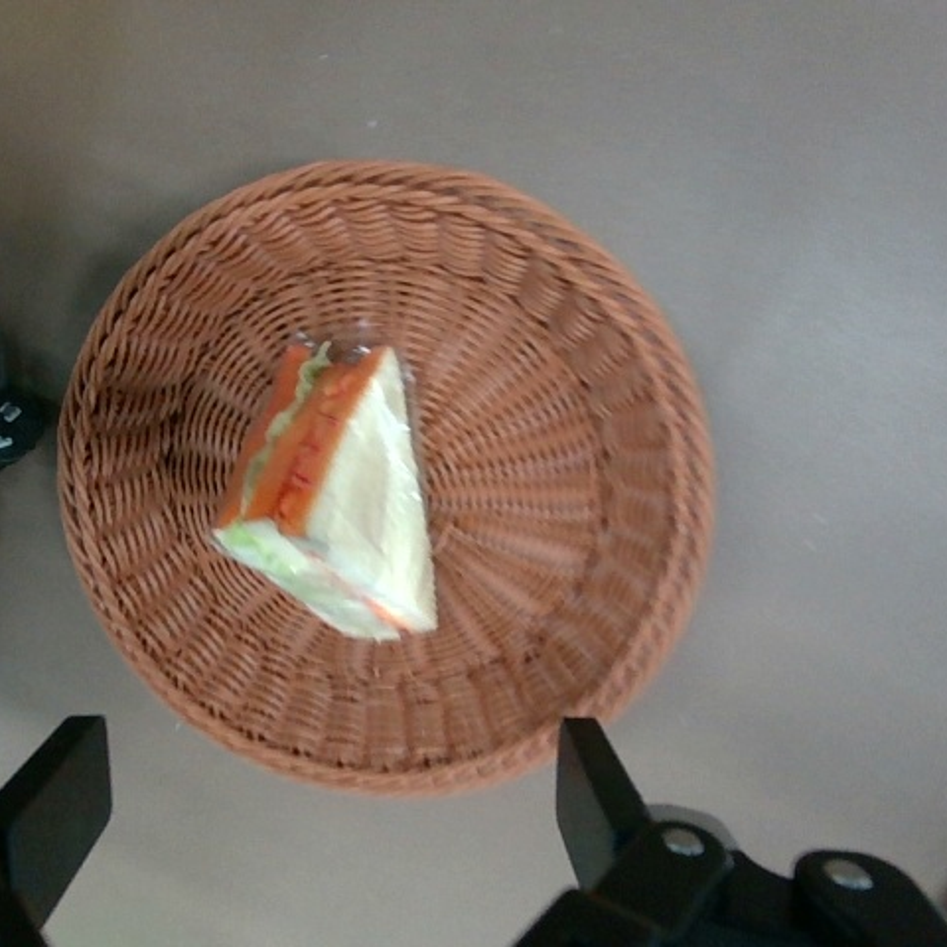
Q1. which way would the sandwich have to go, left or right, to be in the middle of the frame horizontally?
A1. right

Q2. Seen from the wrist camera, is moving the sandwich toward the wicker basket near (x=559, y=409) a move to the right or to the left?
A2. right

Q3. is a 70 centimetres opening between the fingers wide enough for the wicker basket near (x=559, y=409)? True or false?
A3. true

